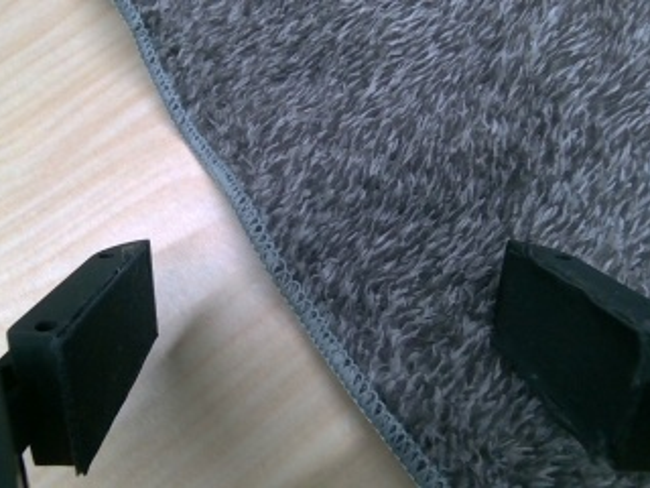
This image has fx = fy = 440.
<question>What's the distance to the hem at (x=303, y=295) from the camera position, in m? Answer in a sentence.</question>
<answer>Measured from the camera, the hem at (x=303, y=295) is 0.092 metres away.</answer>
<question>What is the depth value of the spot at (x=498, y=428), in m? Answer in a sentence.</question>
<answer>The image puts the spot at (x=498, y=428) at a depth of 0.088 metres.</answer>
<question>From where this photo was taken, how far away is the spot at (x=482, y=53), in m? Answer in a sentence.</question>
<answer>The camera depth at the spot at (x=482, y=53) is 0.121 metres.</answer>
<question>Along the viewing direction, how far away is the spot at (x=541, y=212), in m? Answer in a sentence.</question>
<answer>The distance between the lens and the spot at (x=541, y=212) is 0.103 metres.</answer>
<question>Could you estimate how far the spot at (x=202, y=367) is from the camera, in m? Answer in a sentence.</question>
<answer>In camera coordinates, the spot at (x=202, y=367) has a depth of 0.105 metres.</answer>
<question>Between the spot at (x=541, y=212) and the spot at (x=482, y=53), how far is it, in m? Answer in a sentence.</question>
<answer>A string stretched from the spot at (x=482, y=53) to the spot at (x=541, y=212) would measure 0.048 metres.</answer>
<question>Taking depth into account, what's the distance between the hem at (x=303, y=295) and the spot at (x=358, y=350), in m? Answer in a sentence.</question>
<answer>The hem at (x=303, y=295) and the spot at (x=358, y=350) sit about 0.016 metres from each other.</answer>
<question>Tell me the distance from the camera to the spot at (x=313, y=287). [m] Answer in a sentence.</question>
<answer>Along the camera's viewing axis, the spot at (x=313, y=287) is 0.095 metres out.</answer>
